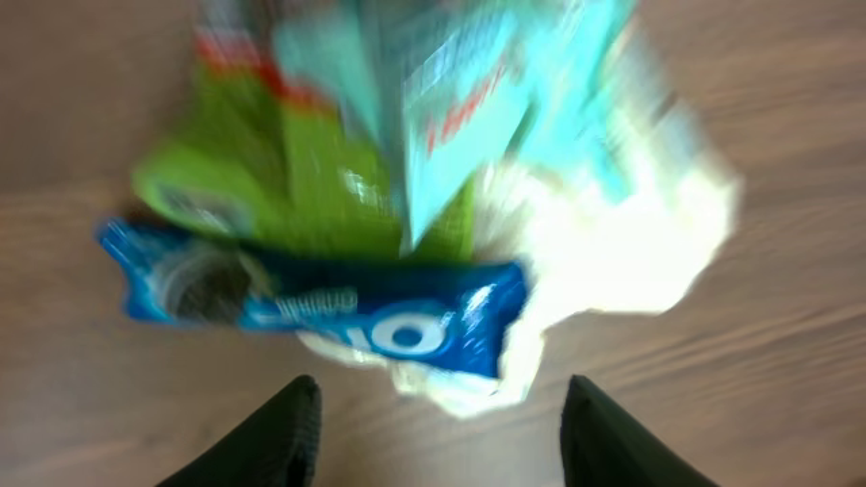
Q: How much space is there between your fingertips and the blue Oreo pack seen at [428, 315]?
A: 0.074 m.
